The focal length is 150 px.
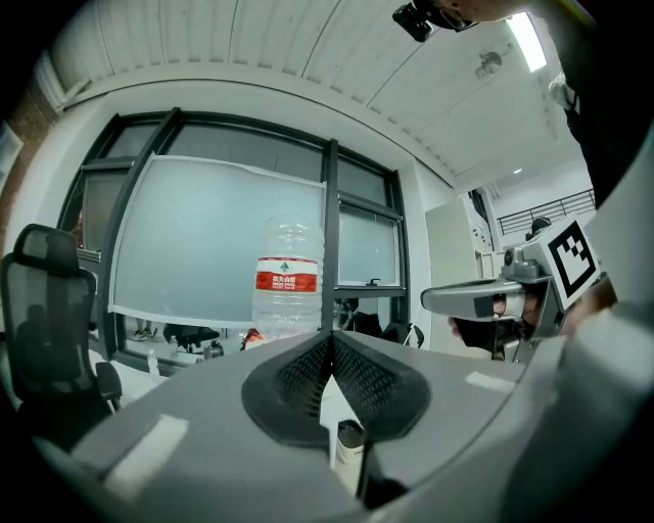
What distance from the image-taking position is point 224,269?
89.6 centimetres

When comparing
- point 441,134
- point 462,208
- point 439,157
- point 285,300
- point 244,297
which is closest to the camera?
point 285,300

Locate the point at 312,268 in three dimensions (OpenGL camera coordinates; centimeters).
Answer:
(-4.9, -2.8, -46.4)

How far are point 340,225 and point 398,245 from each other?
70.3 cm

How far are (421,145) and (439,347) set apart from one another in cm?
229.0

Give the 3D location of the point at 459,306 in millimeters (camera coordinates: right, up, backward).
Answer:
(128, -47, -121)

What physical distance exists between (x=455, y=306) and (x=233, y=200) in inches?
49.57

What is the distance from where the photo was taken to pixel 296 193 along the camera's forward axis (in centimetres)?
119.4

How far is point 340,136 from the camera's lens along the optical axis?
4.328 feet

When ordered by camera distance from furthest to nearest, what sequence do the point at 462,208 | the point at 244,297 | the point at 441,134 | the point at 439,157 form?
the point at 439,157, the point at 441,134, the point at 462,208, the point at 244,297

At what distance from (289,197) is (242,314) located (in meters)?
0.923

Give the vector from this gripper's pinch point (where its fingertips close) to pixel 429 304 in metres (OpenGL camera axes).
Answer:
(0.104, 0.002, -0.039)

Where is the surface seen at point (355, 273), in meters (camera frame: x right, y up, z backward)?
(0.228, -0.124, -1.305)

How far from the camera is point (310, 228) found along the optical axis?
1.670 ft

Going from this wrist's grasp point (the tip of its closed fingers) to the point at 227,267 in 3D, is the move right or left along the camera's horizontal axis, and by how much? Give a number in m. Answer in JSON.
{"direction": "left", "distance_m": 0.668}

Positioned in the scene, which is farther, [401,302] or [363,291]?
[401,302]

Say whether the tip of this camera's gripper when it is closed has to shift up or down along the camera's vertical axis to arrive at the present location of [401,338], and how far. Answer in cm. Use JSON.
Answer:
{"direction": "down", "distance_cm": 54.3}

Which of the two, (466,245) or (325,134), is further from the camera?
(325,134)

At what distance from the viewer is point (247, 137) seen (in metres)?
1.128

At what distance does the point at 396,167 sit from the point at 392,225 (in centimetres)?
78.1

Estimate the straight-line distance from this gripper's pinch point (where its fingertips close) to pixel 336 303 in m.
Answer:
1.151

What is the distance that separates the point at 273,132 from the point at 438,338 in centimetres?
243.3

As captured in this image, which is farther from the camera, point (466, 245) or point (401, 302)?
point (401, 302)

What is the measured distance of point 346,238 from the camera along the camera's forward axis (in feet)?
4.344

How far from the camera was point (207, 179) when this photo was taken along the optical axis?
89.9 centimetres

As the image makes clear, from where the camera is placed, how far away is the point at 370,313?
55.04 inches

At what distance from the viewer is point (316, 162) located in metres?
1.417
